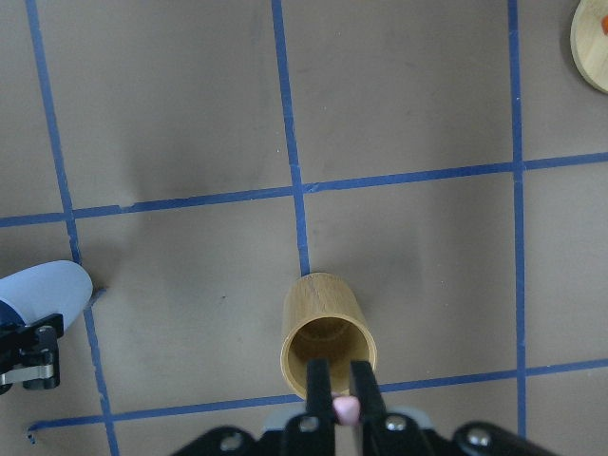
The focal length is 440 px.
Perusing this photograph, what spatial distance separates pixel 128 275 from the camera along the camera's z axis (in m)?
0.484

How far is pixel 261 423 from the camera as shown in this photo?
0.518m

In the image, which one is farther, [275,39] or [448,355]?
[448,355]

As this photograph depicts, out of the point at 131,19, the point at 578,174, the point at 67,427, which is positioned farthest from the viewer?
the point at 67,427

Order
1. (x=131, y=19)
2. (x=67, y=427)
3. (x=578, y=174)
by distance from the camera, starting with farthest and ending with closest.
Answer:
(x=67, y=427), (x=578, y=174), (x=131, y=19)

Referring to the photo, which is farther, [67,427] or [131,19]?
[67,427]

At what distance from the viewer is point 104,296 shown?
0.487 m

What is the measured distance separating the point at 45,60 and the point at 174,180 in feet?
0.572

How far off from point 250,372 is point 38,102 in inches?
14.43

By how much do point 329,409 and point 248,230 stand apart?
36.4cm

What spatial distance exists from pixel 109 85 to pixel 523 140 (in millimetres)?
434

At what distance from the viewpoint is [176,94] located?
1.484ft

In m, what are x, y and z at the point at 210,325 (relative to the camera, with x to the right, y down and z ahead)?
(-0.107, 0.109, 0.495)

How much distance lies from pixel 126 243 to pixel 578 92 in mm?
504

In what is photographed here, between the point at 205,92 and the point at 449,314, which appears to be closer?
the point at 205,92

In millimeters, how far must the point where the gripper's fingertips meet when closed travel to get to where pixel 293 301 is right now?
271

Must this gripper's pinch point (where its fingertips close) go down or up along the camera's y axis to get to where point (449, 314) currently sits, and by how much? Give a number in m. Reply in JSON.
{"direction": "down", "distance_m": 0.040}

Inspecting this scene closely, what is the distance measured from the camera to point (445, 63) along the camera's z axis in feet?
1.484

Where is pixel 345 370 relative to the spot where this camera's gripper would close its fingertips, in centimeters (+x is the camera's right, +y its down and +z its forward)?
(2.5, 7.5, 25.2)

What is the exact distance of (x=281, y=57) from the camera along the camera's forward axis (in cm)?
44.8

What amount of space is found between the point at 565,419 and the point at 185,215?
0.504 metres

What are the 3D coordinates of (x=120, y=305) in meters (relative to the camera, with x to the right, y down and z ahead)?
(-0.206, 0.086, 0.489)

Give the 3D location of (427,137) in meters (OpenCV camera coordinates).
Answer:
(0.127, -0.096, 0.465)

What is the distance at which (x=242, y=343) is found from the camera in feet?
1.640

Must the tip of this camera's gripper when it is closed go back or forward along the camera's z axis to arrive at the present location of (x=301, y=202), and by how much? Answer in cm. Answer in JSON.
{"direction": "forward", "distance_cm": 31.4}

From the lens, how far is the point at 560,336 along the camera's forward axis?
1.662ft

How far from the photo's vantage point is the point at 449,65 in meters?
0.453
